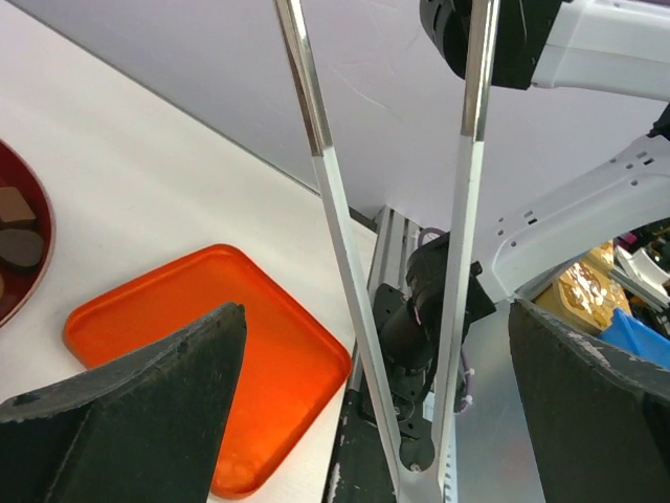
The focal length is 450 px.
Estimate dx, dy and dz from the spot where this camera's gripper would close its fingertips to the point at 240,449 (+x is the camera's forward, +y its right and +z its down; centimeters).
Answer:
(19.2, -8.3, 12.7)

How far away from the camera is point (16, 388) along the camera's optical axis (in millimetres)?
302

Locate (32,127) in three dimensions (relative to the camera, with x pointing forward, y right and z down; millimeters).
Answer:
(469, -291, -120)

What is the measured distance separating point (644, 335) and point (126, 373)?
78.3 cm

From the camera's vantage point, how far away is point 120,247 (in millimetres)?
420

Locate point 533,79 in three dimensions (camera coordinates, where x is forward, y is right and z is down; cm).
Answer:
(27.6, 12.6, -11.0)

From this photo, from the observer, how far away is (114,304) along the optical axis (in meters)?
0.374

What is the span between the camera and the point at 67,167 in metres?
0.455

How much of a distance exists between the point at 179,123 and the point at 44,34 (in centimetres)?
18.5

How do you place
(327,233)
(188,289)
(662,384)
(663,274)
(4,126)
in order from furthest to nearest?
(663,274) > (327,233) > (4,126) > (188,289) > (662,384)

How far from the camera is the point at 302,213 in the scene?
609 millimetres

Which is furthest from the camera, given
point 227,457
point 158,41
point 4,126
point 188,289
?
point 158,41

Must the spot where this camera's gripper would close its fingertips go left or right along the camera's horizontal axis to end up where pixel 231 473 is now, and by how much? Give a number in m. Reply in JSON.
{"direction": "left", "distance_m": 0.086}

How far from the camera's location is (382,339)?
0.484 m

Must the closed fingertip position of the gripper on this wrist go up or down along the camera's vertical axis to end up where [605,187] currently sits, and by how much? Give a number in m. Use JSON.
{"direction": "up", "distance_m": 0.073}

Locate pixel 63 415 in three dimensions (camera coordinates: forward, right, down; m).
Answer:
(0.068, -0.038, 0.023)

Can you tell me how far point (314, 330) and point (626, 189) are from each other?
12.30 inches

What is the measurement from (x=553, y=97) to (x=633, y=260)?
2.831ft

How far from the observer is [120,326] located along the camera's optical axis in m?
0.363

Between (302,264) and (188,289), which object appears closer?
(188,289)

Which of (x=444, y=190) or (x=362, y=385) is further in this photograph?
(x=444, y=190)

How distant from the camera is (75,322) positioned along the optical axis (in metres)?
0.346

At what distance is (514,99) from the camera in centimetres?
62.0

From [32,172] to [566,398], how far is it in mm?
432

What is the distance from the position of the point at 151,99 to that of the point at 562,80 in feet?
1.695

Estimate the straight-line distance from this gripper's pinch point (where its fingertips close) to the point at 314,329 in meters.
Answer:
0.324

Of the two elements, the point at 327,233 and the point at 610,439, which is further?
the point at 327,233
